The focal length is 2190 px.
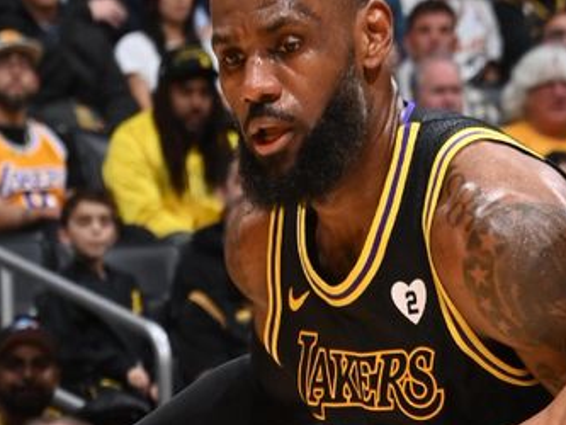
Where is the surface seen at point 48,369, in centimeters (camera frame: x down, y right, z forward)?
(60, -90, 840)

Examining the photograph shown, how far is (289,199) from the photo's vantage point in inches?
150

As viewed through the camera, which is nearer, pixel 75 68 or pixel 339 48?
pixel 339 48

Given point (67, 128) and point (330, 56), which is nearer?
point (330, 56)

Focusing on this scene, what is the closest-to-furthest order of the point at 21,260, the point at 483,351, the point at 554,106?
1. the point at 483,351
2. the point at 21,260
3. the point at 554,106

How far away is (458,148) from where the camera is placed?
12.5ft

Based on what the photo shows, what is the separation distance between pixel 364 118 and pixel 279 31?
0.71 ft

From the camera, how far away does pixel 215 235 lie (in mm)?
9192

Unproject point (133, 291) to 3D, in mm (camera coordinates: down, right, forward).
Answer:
(334, -632, 9286)

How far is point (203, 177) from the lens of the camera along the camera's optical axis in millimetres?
9963

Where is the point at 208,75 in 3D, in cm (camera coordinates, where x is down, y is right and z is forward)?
(-61, -34, 985)

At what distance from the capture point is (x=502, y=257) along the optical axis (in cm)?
356

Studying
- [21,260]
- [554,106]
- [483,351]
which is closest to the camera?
[483,351]

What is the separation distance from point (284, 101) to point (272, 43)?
0.10 m

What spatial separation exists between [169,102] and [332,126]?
614 cm

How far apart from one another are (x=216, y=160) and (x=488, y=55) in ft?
6.59

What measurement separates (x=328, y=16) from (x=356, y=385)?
0.65 meters

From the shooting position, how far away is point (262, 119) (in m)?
3.75

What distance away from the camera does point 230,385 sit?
436 cm

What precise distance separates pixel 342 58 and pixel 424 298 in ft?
1.46

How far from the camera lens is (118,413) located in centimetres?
790

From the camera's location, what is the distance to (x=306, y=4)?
12.4 feet

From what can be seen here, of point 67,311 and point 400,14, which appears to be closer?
point 67,311
